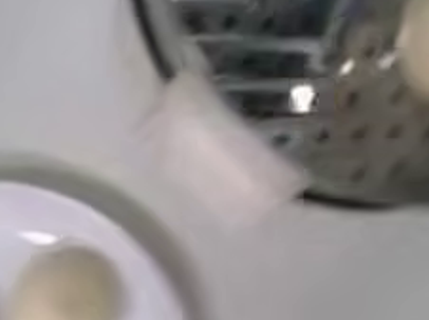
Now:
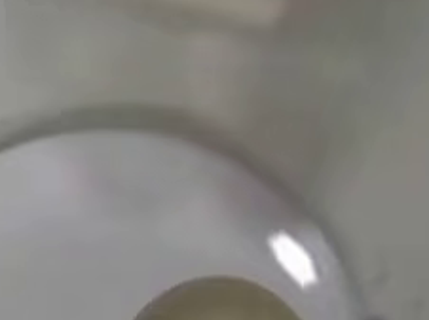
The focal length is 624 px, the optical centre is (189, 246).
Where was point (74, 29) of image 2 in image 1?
[146, 111]
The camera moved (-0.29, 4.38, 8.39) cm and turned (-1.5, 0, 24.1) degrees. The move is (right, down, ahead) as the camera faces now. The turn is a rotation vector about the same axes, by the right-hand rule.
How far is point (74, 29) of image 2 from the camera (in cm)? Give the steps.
In image 1: (146, 111)
Lens distortion: small
With the camera's turn undone = (146, 111) rotated by (1.5, 0, -24.1) degrees = (91, 124)
Parallax in y = 124 - 29 = 95 px
Pixels from centre = 124 - 246 = -122 px
Depth = (focal length · move down - pixels from centre · move ahead) / parallax = (624 · 4.38 - (-122) · 8.39) / 95 = (2733.12 - (-1023.58)) / 95 = 3756.7 / 95 = 39.5 cm
